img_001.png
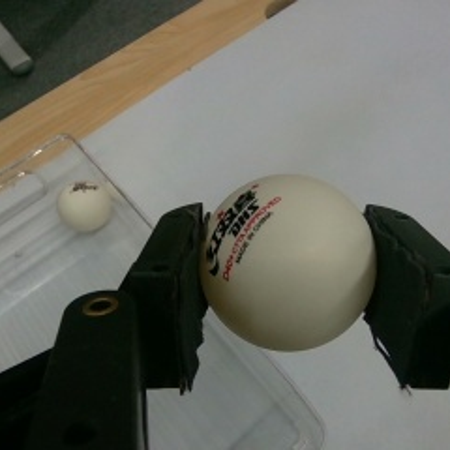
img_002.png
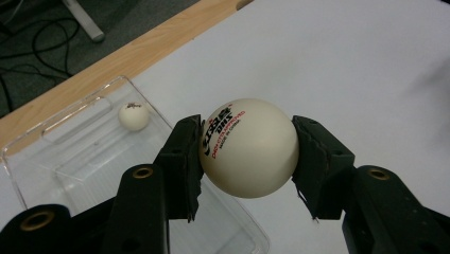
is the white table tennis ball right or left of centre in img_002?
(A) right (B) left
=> (B) left
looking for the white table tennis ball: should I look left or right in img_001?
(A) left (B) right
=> (A) left
